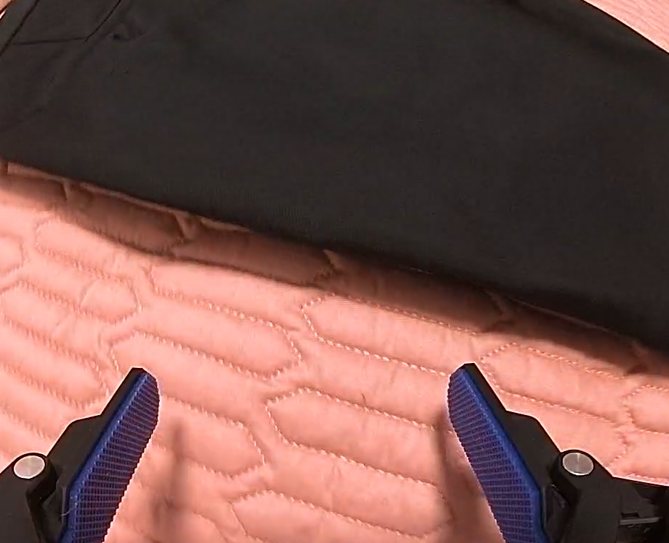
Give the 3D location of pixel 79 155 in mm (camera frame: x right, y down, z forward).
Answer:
(-116, -53, 176)

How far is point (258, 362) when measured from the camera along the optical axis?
0.15 metres

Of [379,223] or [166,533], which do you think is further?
[379,223]

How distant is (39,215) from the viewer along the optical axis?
0.585ft

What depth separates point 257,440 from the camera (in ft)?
0.45

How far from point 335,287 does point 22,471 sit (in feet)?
0.39

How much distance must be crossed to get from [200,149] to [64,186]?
75mm

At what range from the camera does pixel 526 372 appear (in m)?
0.14

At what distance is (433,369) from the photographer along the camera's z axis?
5.72 inches

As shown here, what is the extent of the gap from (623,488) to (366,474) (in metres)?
0.08

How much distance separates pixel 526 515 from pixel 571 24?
0.851 feet

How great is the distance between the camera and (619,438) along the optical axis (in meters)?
0.13

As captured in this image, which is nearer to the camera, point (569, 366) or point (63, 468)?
point (63, 468)

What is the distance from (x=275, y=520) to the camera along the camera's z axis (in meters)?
0.12

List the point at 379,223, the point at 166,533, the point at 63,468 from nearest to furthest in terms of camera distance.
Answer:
the point at 63,468 < the point at 166,533 < the point at 379,223

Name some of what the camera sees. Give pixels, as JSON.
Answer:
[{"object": "long black woven pants", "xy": [375, 118]}, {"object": "salmon-pink quilted bedspread", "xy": [231, 423]}]

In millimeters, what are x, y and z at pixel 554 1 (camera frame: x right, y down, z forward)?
(139, -163, 215)

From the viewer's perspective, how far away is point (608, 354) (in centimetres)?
14.6
